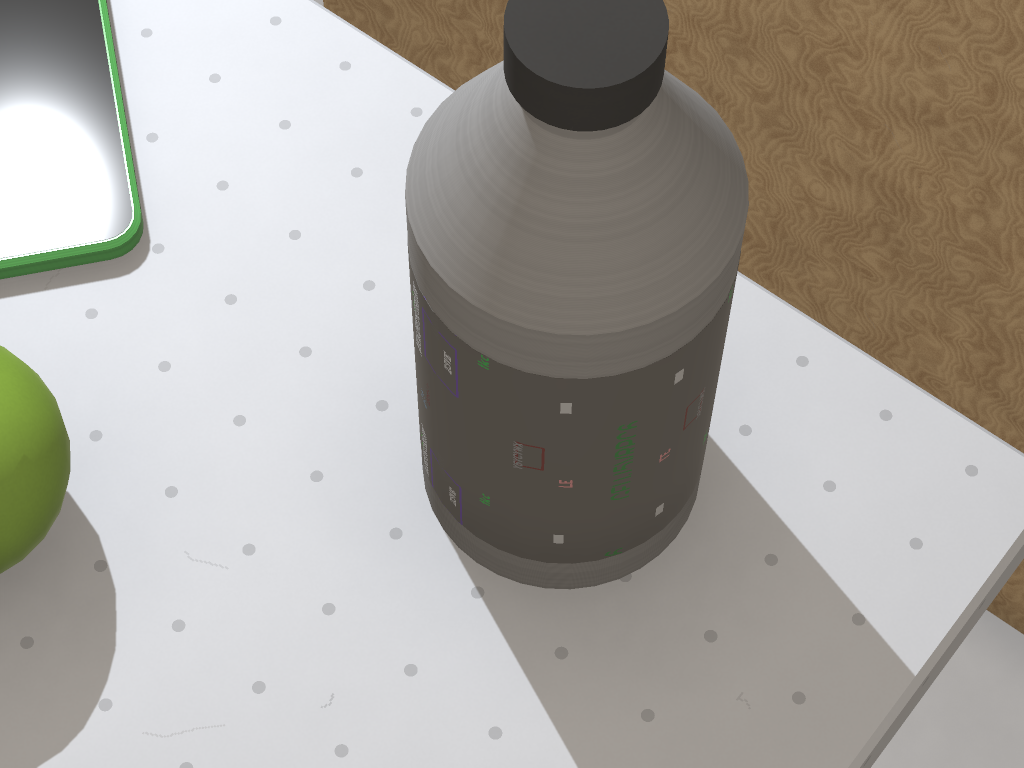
Input: The spot at (1006, 261) and the bottle located at (571, 294): which of them is farther from the lens?
Output: the spot at (1006, 261)
Input: How distant is the bottle located at (571, 294) from the spot at (583, 237)?
Output: 0.012 m
Input: What is the distance between the camera and the spot at (529, 175)?
Output: 0.415 m
Input: Is distance camera to the spot at (783, 480) smaller than 0.4 m? Write 1 for yes and 0 for no.
Output: 0
